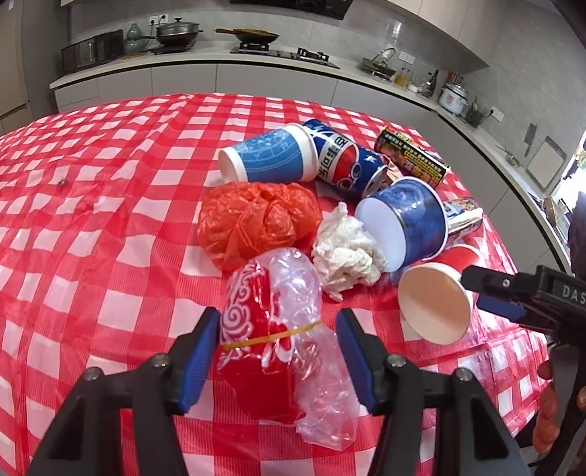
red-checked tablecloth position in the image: 82,237
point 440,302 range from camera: 16.0 centimetres
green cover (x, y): not found
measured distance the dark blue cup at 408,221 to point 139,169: 27.5 centimetres
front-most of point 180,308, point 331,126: point 180,308
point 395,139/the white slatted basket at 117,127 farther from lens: white slatted basket not found
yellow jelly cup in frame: 0
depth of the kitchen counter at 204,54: 110.9 centimetres
